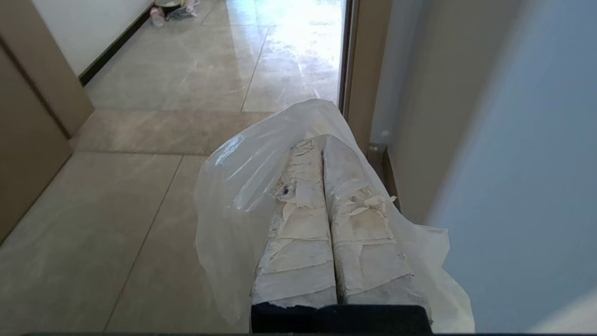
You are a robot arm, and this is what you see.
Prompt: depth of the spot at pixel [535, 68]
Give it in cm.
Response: 35.4 cm

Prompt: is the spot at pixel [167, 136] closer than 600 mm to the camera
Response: no

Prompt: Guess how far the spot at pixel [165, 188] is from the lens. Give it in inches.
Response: 40.6 in

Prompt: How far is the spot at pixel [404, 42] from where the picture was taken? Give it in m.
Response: 0.807 m

